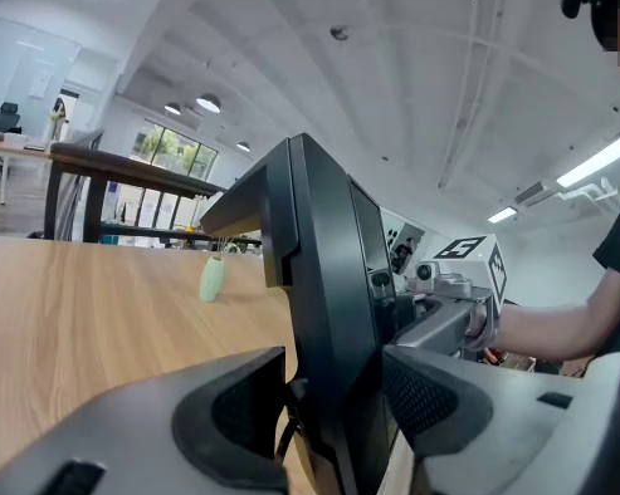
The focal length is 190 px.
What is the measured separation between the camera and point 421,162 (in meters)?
4.015

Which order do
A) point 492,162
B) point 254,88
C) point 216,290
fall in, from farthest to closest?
point 254,88 > point 492,162 > point 216,290

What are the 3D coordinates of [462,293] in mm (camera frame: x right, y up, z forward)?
(138, -42, 138)

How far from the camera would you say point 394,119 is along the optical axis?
319.1 centimetres

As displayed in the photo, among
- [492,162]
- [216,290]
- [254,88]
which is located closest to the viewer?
[216,290]

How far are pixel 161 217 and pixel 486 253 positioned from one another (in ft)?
23.652

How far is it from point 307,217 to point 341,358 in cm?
7.2

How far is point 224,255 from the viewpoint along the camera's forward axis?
822 mm

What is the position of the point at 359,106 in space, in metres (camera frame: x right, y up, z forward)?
(0.931, 2.943, 3.338)

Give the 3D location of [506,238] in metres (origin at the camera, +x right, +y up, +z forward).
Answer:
(5.286, 0.323, 3.593)

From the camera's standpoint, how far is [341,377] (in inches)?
3.16

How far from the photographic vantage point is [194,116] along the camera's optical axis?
5.145 meters

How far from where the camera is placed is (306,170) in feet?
0.329

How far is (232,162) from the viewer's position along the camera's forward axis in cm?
688.2

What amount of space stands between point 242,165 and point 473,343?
816.1 cm

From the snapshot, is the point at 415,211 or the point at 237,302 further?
the point at 415,211

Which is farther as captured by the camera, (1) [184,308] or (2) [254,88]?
(2) [254,88]

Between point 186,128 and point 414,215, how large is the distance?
7.865 m

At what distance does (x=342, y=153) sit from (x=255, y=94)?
2.981 metres

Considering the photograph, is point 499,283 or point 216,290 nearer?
point 499,283

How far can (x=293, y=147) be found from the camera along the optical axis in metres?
0.105

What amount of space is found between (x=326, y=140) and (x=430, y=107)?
3453 millimetres

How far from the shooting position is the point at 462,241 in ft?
0.611
